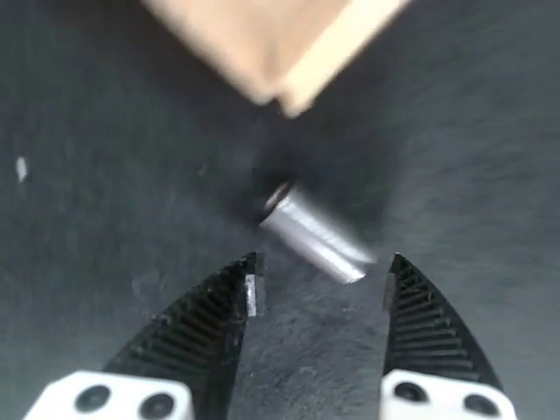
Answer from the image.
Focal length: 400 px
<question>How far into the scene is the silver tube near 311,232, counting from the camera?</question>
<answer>5.1 inches</answer>
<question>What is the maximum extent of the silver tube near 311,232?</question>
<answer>1.7 inches</answer>
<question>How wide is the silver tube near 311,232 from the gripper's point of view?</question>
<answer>0.8 inches</answer>
